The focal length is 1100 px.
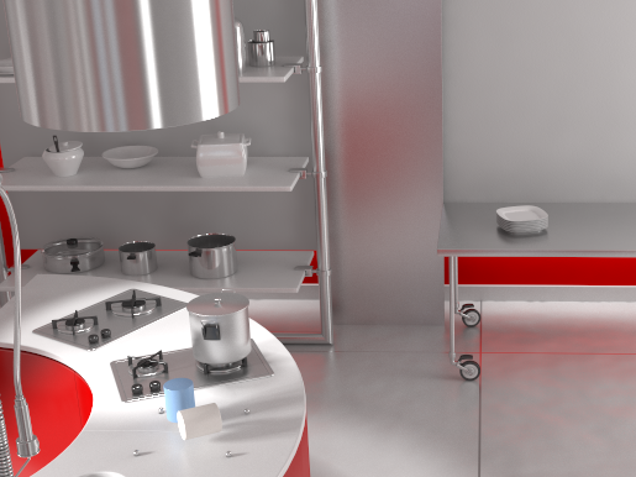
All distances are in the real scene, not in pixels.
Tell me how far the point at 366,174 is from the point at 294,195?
416 mm

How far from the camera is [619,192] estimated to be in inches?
217

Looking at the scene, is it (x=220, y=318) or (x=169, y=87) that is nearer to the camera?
(x=169, y=87)

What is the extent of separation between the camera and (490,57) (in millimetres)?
5376

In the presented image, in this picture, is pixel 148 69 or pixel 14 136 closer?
pixel 148 69

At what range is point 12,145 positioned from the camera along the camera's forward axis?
589 cm

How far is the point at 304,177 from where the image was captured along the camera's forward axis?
537 centimetres

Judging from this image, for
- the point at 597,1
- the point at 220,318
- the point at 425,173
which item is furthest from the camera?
the point at 425,173

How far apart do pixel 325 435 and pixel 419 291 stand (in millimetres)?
1259

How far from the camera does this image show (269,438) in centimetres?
299

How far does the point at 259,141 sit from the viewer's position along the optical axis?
18.7 feet

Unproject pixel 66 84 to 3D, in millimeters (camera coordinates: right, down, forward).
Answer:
(-680, -417, 3088)

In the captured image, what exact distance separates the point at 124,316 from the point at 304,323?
2190mm

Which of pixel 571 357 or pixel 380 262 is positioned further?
pixel 380 262

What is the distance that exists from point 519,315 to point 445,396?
3.37ft

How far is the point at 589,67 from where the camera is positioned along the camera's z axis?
5321 mm

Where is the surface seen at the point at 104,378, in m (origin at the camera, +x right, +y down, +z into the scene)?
(-0.64, 0.43, 3.40)

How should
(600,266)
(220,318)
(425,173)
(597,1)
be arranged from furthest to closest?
(600,266)
(425,173)
(597,1)
(220,318)

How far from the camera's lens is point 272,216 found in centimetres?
582

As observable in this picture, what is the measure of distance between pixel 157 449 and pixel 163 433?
87mm

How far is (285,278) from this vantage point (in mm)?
5432

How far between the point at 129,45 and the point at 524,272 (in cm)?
350

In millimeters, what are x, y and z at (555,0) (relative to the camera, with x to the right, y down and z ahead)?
(1145, -1151, 5242)
